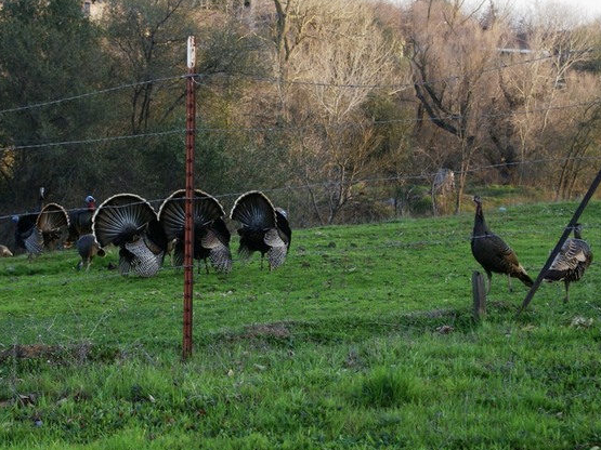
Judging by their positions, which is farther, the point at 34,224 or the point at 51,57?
the point at 51,57

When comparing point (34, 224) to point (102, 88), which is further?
point (102, 88)

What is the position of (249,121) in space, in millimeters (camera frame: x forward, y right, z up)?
(41029, -2362, 4804)

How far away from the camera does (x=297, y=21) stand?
51551 mm

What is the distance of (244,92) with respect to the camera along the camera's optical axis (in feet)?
130

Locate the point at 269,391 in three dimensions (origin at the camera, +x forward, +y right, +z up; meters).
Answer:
(7.12, -0.25, -1.32)

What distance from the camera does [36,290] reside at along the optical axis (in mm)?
17848

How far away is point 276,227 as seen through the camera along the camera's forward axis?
60.9ft

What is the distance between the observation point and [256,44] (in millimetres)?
39330

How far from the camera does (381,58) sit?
48.4 metres

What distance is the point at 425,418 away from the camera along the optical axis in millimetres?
6460

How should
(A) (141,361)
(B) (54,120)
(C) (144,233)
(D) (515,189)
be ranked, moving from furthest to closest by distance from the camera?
1. (D) (515,189)
2. (B) (54,120)
3. (C) (144,233)
4. (A) (141,361)

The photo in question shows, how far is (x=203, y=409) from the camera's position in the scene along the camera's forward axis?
6.74m

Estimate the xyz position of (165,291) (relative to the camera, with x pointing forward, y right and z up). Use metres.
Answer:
(16.57, -2.54, -1.25)

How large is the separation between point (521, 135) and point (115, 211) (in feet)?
108

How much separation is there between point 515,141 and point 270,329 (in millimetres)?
40763

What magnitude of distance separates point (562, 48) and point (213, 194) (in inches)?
1196

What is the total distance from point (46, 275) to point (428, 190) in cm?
2967

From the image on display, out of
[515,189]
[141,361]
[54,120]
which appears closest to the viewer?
[141,361]

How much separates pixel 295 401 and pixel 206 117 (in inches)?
1260

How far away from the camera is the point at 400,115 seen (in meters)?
47.4

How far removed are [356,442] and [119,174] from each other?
3060 cm
